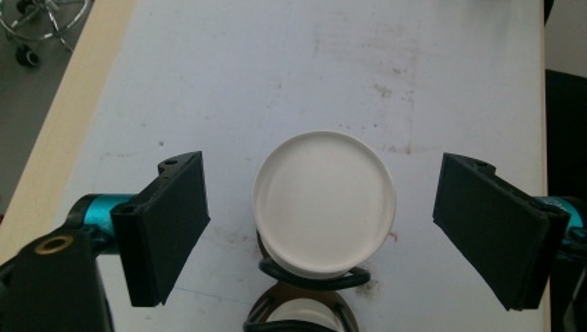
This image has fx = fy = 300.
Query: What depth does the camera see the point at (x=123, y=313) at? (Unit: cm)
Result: Around 29.4 centimeters.
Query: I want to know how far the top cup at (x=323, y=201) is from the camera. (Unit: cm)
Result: I'd say 12.2 centimeters.
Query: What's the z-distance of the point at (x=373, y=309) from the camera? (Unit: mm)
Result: Roughly 288 millimeters from the viewpoint.
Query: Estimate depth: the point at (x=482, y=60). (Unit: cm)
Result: Around 34.9 centimeters.
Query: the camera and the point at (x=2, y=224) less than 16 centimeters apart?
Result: No.
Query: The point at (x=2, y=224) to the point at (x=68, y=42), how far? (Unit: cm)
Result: Close to 105.9 centimeters.
